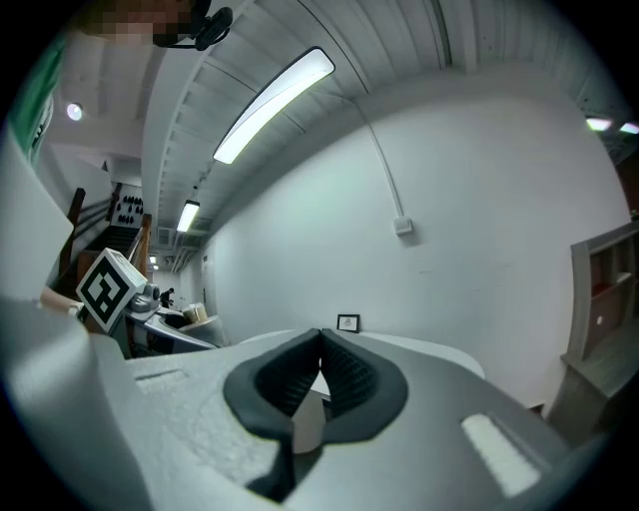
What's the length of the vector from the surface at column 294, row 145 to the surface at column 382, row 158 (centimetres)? 101.8 cm
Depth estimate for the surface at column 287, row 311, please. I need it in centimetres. 124.9 cm
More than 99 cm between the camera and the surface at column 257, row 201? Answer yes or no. Yes
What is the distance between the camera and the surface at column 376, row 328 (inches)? 32.0 in
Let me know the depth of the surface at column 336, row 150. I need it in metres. 1.066 m
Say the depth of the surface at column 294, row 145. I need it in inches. 54.4 in
